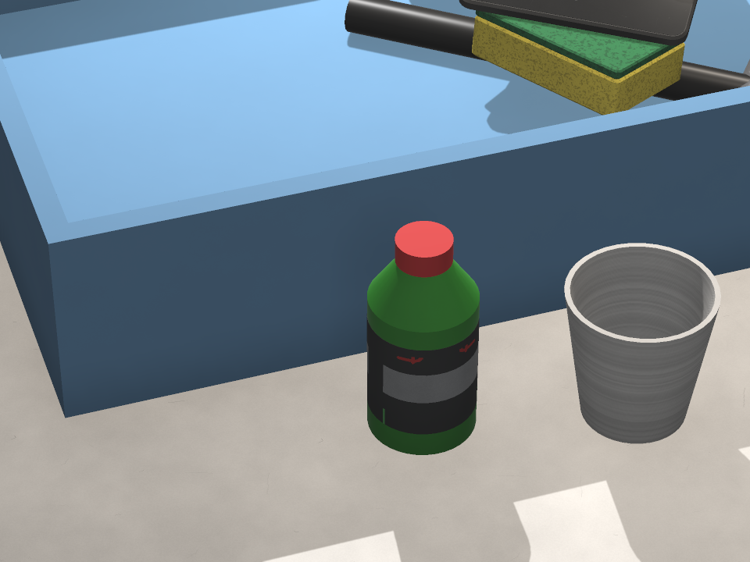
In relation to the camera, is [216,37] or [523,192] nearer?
[523,192]

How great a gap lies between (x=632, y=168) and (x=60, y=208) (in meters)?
0.313

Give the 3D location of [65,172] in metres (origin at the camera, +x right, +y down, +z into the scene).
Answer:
(-0.185, -0.065, 1.643)

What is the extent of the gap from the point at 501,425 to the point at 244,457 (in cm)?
13.9

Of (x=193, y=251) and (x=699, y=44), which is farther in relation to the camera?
(x=699, y=44)

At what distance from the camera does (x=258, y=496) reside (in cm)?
143.3

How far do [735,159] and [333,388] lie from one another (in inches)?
10.08

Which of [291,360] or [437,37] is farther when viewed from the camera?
[437,37]

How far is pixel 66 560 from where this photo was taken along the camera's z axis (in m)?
1.397

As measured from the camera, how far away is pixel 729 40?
175.0cm

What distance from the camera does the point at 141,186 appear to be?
1.632 metres

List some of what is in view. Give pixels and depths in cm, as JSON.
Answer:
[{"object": "sponge", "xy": [578, 61], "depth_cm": 163.3}, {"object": "cup", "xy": [640, 306], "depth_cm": 148.2}]

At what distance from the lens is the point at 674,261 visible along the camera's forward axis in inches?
57.53

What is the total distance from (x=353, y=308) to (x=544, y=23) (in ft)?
0.853

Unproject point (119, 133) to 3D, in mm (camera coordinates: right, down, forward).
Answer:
(-155, -90, 1674)

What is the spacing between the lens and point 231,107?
169.4 centimetres

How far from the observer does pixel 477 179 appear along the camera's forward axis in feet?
4.824

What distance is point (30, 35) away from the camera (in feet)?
5.757
